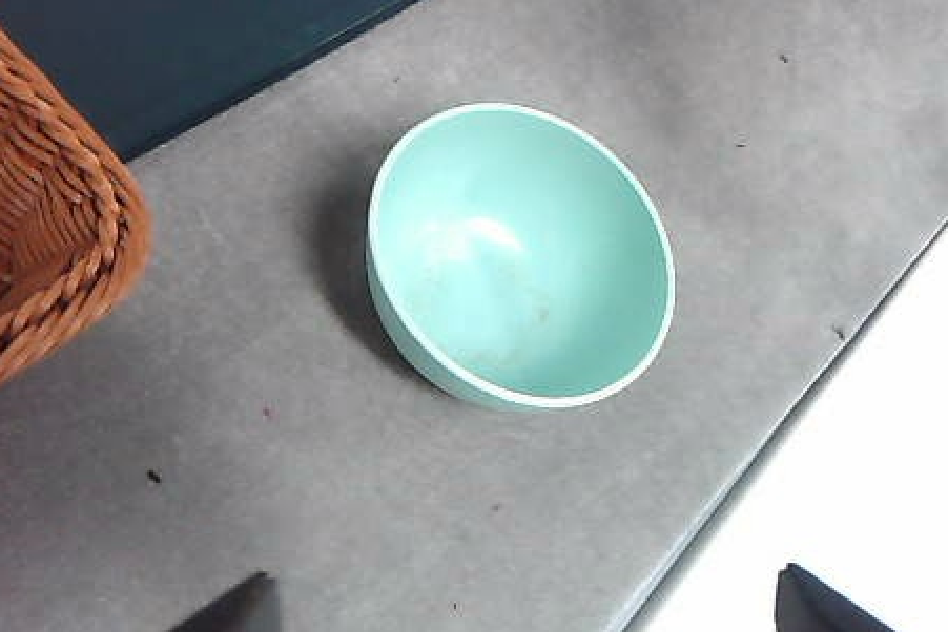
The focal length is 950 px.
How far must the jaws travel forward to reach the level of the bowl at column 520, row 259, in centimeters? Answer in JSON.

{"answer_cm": 29}

